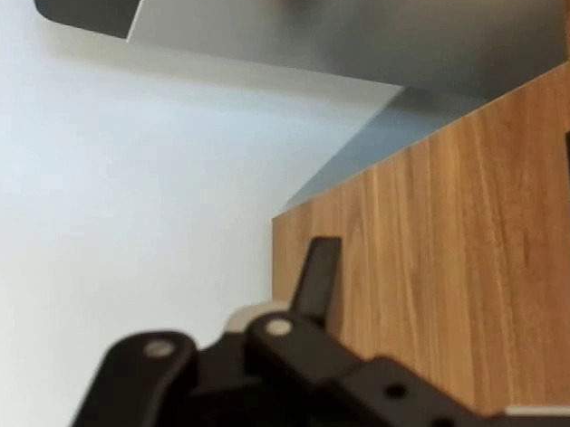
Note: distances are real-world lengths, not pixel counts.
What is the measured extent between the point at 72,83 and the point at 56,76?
0.017 meters

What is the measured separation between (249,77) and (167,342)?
76.1 cm

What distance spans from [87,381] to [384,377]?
706 millimetres

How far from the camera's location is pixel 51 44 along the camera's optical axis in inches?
31.10

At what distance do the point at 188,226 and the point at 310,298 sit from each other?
67.8 cm

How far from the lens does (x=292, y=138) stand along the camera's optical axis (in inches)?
33.52

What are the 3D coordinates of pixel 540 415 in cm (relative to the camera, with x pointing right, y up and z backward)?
(3.7, -2.9, -9.2)

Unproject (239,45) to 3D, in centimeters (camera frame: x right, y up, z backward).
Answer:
(-4.6, 17.6, -70.5)

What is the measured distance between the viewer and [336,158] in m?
0.862

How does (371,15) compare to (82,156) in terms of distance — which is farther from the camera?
(82,156)

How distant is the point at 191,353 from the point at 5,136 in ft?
2.355

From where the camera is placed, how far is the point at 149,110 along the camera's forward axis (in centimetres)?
80.9

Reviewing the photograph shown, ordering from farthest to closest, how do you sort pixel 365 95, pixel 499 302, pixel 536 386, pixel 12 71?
pixel 365 95 > pixel 12 71 > pixel 499 302 > pixel 536 386

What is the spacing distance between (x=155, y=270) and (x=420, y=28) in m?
0.396

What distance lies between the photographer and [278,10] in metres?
0.624

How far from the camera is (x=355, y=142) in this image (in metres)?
0.873

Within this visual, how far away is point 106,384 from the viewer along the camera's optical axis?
0.106m

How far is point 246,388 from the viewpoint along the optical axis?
11.6cm

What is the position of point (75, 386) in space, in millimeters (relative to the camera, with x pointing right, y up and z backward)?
(-213, -179, -745)

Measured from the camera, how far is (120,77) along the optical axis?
80.7 centimetres

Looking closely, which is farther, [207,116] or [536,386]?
[207,116]

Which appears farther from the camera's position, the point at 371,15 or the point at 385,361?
the point at 371,15

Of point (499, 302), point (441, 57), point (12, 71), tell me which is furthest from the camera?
point (12, 71)
